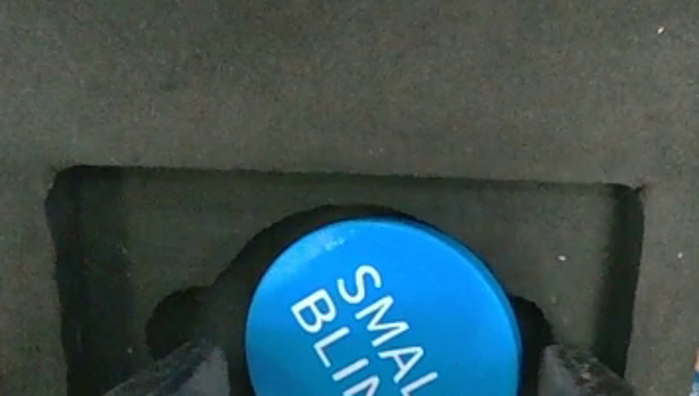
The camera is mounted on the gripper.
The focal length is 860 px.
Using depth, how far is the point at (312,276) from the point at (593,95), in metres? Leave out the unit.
0.050
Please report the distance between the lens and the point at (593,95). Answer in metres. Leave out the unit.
0.125
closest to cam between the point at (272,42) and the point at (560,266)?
point at (272,42)
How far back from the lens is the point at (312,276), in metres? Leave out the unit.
0.130
